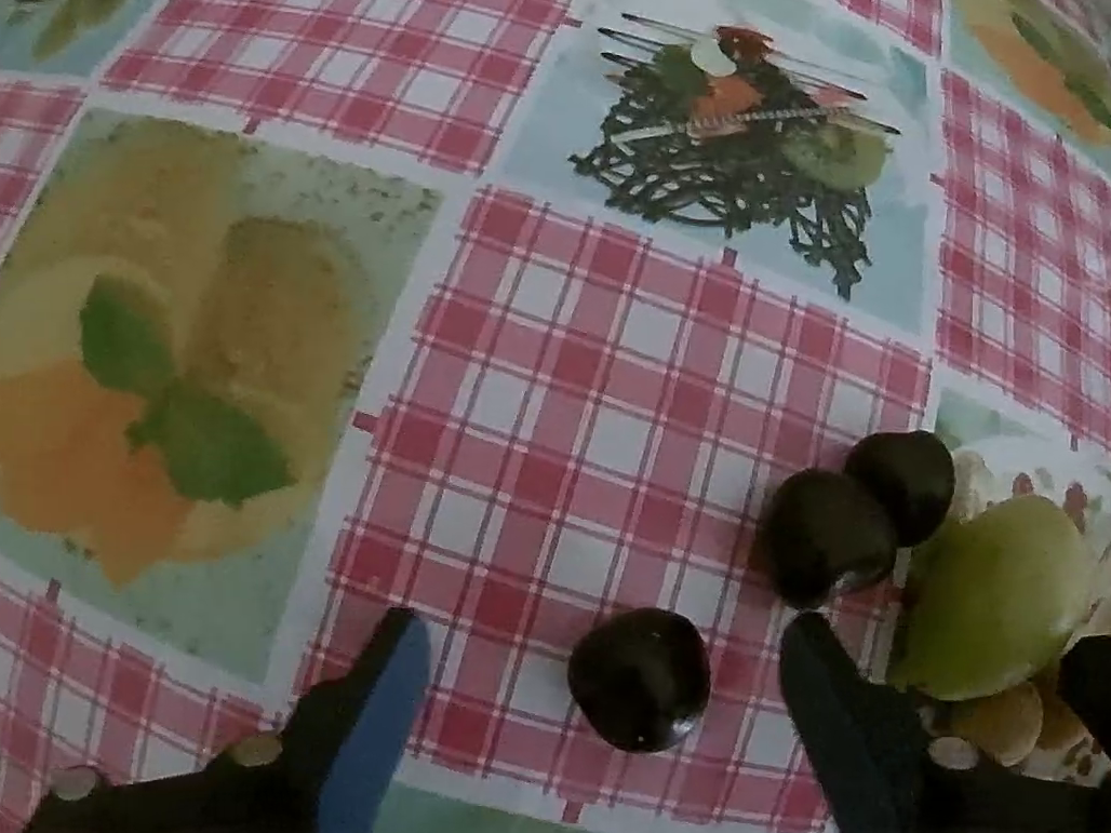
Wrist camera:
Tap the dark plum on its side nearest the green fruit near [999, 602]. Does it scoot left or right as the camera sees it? Left.
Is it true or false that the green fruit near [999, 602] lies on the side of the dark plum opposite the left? True.
